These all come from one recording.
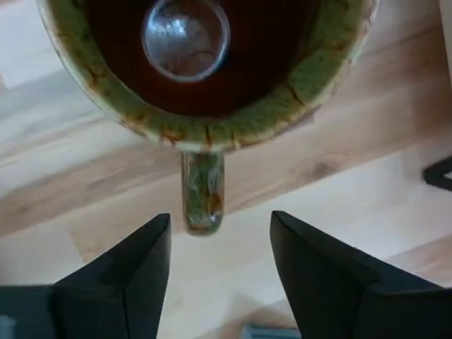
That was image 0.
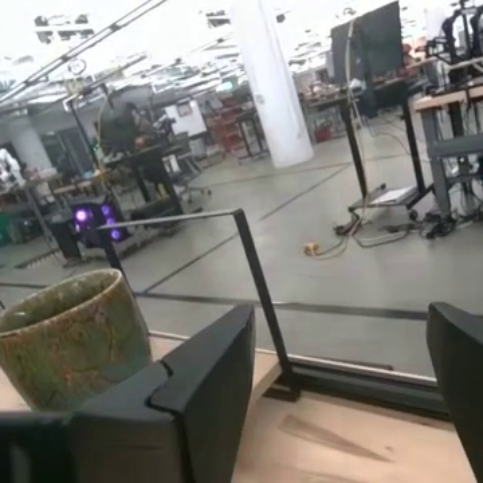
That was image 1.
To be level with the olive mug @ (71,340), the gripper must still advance 0.16 meters.
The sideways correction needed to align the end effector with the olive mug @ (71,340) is 0.17 meters to the left.
